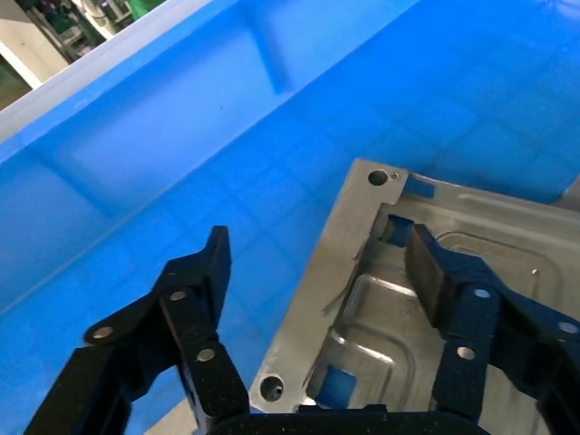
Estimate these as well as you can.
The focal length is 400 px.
**what depth is point [343, 41] at**
Point [343, 41] sits about 29 centimeters away.

**need distance the plate near [424, 341] to point [562, 130]**
Straight line: 15 centimeters.

**What's the length of the vector from point [101, 121] to point [278, 391]?**
Just about 17 centimeters.

